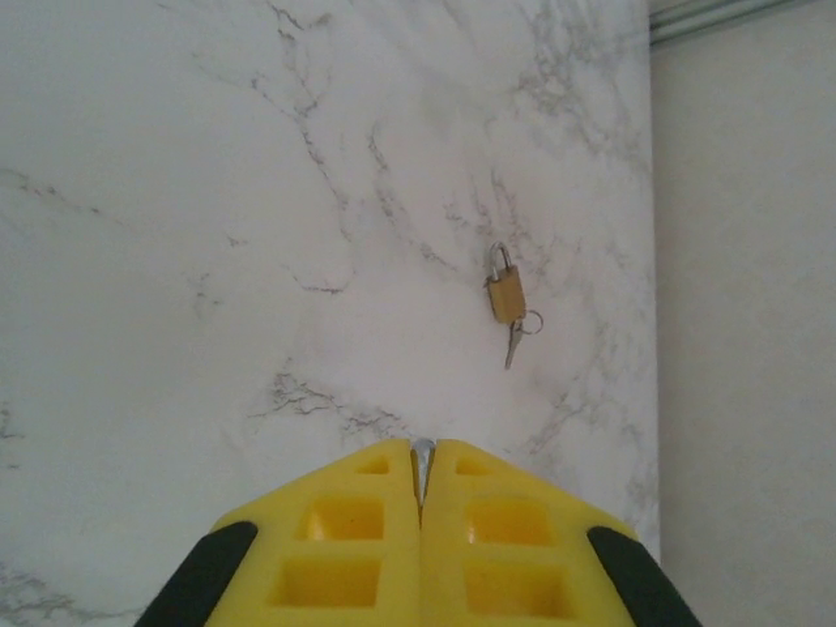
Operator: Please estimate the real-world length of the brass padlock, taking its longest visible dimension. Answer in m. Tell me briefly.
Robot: Roughly 0.044 m.
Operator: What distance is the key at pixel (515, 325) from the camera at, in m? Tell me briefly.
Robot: I'd say 0.301 m.
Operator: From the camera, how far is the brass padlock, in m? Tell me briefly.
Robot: Roughly 0.276 m from the viewpoint.
